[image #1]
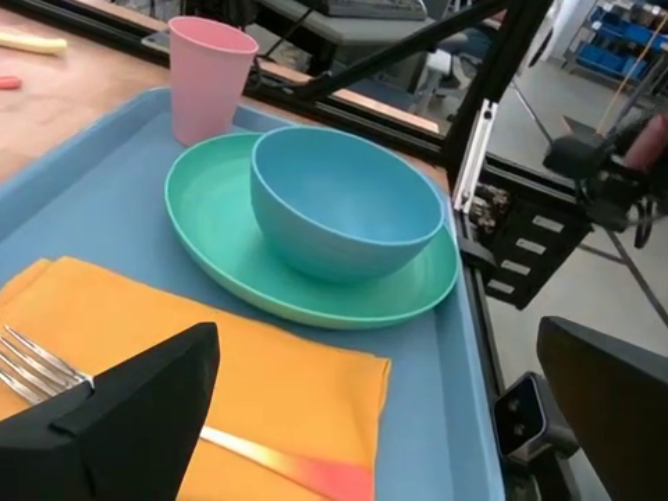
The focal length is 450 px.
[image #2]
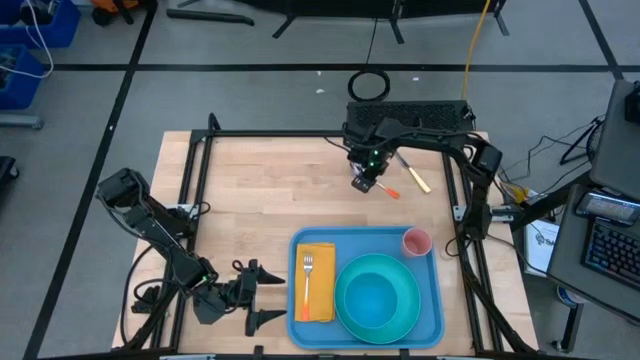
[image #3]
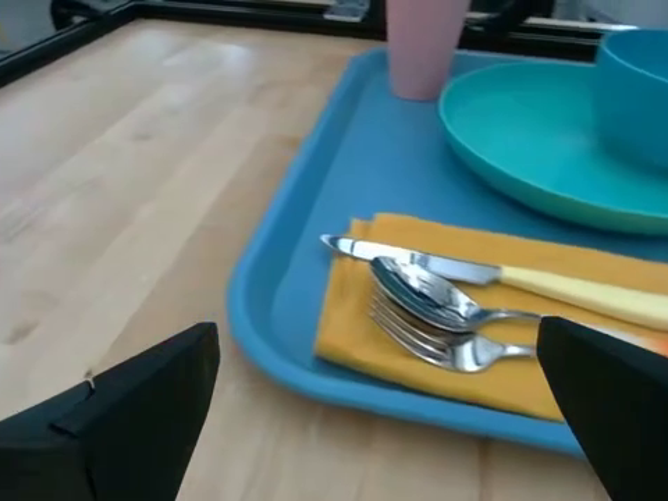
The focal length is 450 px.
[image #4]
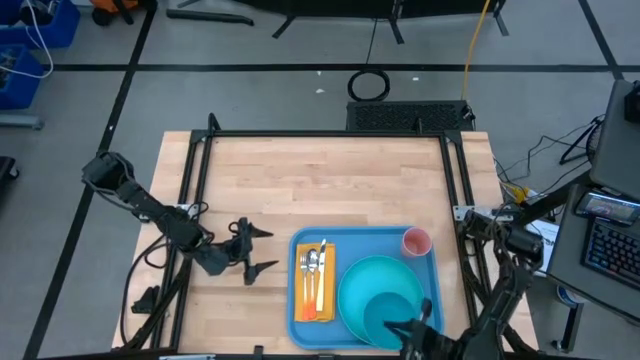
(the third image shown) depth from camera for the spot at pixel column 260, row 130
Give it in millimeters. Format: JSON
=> {"result_mm": 424}
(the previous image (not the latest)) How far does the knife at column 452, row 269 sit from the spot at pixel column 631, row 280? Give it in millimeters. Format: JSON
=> {"result_mm": 106}
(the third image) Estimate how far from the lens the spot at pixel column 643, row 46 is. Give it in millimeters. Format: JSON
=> {"result_mm": 371}
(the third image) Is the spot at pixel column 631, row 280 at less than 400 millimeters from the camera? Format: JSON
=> {"result": true}
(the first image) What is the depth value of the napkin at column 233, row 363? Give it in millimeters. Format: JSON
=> {"result_mm": 273}
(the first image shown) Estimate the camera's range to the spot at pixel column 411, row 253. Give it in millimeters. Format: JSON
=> {"result_mm": 316}
